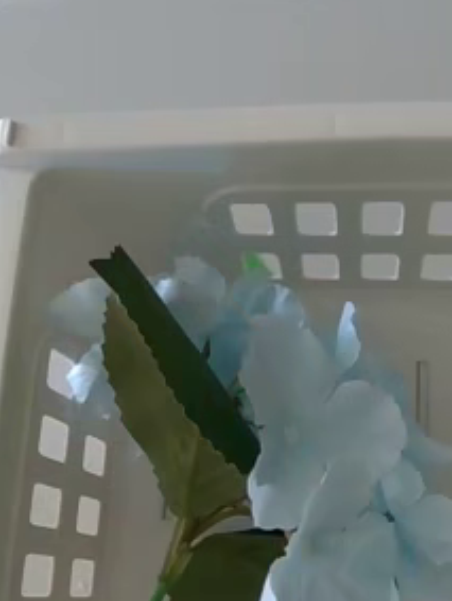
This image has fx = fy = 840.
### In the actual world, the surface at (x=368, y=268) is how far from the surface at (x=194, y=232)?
3.0 inches

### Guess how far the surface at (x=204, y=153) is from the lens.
11.5 inches

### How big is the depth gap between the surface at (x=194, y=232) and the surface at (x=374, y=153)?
2.1 inches

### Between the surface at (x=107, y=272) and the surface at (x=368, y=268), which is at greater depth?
the surface at (x=368, y=268)

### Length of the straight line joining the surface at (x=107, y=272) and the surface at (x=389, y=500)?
4.9 inches

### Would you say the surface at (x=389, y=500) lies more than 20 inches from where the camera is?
no

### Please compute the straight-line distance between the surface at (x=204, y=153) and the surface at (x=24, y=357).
3.7 inches

